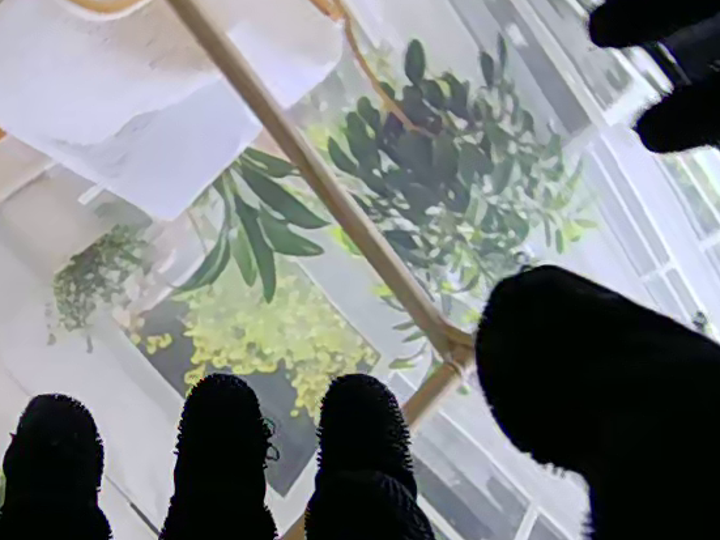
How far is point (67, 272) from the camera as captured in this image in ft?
1.664

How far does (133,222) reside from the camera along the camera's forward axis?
54.4 centimetres

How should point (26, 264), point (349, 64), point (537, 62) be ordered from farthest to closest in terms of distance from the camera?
point (537, 62) → point (349, 64) → point (26, 264)

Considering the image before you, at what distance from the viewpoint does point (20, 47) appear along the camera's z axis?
0.511 metres

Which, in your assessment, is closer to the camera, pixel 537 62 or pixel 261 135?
pixel 261 135

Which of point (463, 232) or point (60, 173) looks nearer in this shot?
point (60, 173)

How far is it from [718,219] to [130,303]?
718 millimetres

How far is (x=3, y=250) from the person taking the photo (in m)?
0.481

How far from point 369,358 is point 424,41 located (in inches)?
12.72

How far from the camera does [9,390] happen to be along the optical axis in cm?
46.9

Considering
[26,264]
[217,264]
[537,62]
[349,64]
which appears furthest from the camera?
[537,62]

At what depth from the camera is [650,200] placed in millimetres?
884

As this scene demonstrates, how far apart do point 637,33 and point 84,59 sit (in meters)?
0.451

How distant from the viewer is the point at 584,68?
33.64 inches

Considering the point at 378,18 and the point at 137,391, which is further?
the point at 378,18

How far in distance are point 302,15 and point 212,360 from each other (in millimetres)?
325

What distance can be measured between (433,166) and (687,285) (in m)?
0.365

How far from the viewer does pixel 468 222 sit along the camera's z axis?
74.3 centimetres

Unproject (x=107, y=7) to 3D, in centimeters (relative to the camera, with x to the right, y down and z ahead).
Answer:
(-20.6, -21.6, 55.6)

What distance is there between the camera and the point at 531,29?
2.680 feet

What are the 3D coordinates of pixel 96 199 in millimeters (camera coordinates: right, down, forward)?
(-205, -55, 528)

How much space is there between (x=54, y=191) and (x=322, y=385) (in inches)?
10.79

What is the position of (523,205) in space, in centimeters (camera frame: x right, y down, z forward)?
(16.2, -6.6, 78.4)
